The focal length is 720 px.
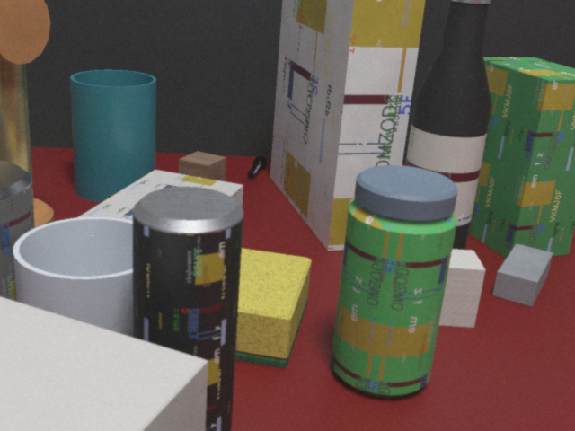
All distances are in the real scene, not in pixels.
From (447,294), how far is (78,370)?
306mm

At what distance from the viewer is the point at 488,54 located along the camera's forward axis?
0.996 m

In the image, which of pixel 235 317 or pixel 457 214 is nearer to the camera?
pixel 235 317

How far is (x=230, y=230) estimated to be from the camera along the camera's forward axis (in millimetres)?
332

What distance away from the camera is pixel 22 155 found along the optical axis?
1.781ft

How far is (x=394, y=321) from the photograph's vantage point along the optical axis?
1.350 ft

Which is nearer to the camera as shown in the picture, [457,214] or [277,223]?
[457,214]

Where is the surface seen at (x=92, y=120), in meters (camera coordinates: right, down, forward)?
(-0.181, -0.088, 0.664)

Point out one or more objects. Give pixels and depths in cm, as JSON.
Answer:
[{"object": "bolt", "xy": [258, 166], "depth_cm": 79.8}, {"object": "mug", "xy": [112, 130], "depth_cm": 66.6}, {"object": "jar", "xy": [393, 278], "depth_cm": 40.2}]

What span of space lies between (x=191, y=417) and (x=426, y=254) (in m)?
0.170

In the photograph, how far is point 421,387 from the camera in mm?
440

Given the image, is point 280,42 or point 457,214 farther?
point 280,42

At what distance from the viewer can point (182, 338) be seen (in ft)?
1.118

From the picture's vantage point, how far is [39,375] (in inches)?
10.63

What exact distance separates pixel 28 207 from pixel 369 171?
0.204 meters

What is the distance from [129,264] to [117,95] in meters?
0.245

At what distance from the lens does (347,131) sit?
58.9 centimetres

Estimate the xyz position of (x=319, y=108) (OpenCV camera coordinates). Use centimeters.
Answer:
(2.8, -9.4, 63.4)
